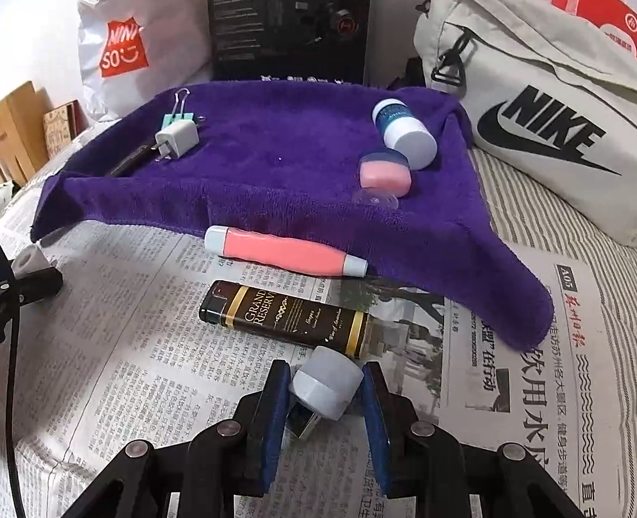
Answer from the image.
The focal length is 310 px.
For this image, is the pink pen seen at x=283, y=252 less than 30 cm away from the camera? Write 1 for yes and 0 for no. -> 1
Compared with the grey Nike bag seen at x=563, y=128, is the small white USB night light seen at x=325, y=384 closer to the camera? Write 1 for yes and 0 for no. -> 1
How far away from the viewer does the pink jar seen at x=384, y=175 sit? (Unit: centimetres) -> 18.8 cm.
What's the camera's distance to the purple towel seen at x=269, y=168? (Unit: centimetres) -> 22.1 cm.
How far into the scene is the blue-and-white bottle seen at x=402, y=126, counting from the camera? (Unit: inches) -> 8.2 in.
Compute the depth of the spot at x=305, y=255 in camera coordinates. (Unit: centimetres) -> 15.1 cm.
